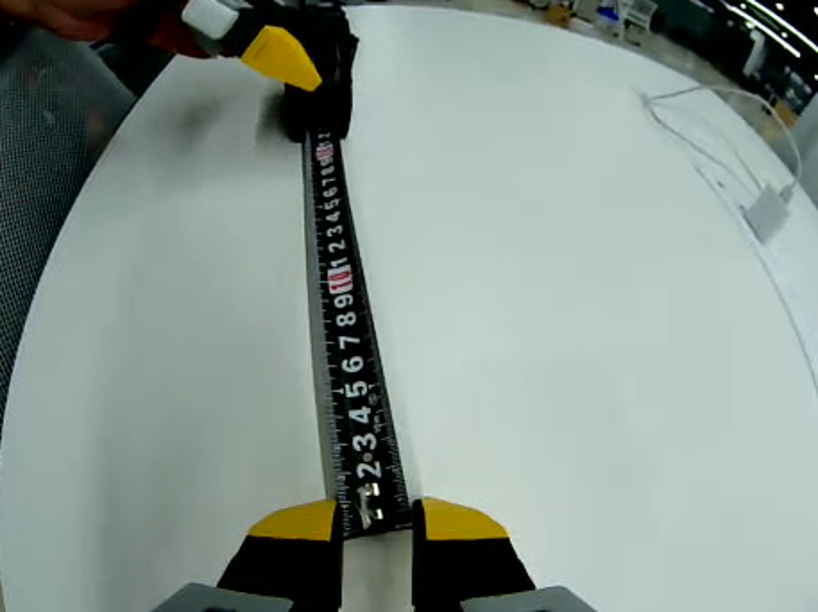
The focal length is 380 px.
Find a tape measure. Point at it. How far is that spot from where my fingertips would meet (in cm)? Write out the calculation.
Where the fingertips would meet: at (389, 483), depth ≈ 12.5 cm
Tape measure: at (360, 439), depth ≈ 12.8 cm
Ahead = object depth - fingertip depth = 12.8 - 12.5 = 0.3 cm
Right of the fingertips ≈ -1.0 cm
Down from the fingertips ≈ -1.6 cm
Total distance = sqrt(ahead^2 + right^2 + down^2) = sqrt(0.3^2 + (-1.0)^2 + (-1.6)^2) = 1.9 cm
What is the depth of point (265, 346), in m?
0.158
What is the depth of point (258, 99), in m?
0.258
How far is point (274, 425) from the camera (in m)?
0.141
